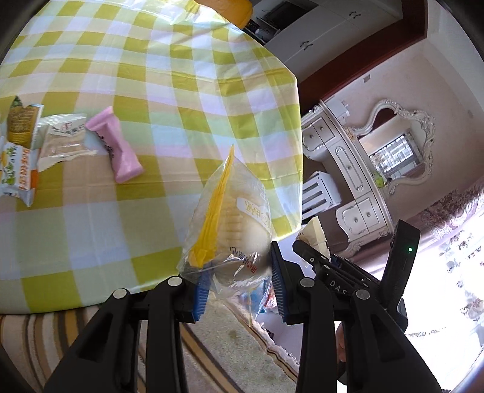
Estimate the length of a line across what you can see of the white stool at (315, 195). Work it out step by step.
Real size ~ 23.8 cm
Edges: (308, 179), (323, 211)
Size in pixels = sqrt((323 - 308)**2 + (211 - 179)**2) = 35 px
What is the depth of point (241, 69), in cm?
37.0
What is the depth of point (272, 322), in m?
0.37
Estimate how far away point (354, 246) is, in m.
1.19
